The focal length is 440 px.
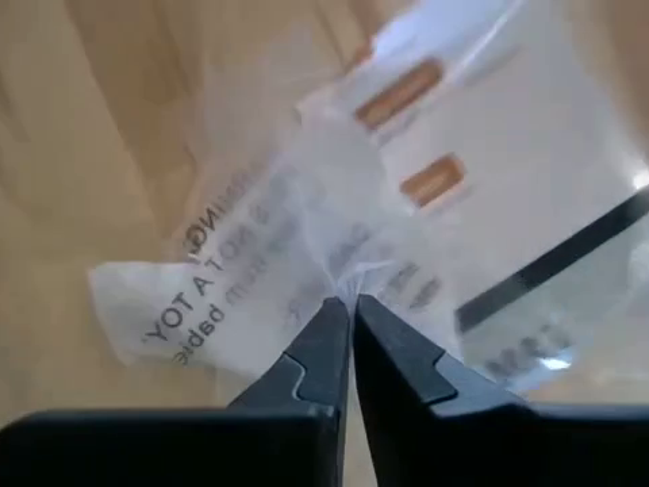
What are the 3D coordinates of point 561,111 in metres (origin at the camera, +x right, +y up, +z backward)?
(0.086, 0.048, -0.161)

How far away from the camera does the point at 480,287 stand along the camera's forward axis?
0.15m

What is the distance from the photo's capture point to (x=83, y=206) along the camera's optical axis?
0.465ft

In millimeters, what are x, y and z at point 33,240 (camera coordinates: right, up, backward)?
(-95, 1, -139)

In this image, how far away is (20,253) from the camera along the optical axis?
139 mm

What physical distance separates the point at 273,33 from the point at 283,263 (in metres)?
0.08

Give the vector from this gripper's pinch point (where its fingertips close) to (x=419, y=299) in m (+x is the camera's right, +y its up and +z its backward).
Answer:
(0.025, 0.000, -0.039)

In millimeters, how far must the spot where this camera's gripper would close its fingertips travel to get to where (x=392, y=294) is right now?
40

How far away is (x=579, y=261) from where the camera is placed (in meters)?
0.16

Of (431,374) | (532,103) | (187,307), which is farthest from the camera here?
(532,103)

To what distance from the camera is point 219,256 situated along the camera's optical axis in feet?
0.46

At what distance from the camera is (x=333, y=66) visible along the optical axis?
153 mm

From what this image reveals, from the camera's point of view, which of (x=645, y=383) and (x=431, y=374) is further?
(x=645, y=383)

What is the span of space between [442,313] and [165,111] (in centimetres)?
11.6

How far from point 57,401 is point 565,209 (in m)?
0.19

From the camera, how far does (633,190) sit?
16.2cm

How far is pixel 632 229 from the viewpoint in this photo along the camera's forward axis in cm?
16.0

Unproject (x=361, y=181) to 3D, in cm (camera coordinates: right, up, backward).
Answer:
(1.2, 2.1, -14.8)

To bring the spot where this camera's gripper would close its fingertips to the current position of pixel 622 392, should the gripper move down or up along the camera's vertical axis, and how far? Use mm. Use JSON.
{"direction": "down", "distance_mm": 34}

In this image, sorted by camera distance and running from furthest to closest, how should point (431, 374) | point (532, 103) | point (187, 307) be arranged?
point (532, 103)
point (187, 307)
point (431, 374)

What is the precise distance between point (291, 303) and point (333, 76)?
80 millimetres

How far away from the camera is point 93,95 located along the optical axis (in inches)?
5.65

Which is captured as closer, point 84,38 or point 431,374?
point 431,374

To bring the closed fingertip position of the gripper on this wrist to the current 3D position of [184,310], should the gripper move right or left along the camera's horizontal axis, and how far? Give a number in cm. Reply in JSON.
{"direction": "left", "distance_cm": 5.2}

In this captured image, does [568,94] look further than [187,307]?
Yes

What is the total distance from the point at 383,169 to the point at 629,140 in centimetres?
9.4

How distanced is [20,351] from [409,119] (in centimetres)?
15.0
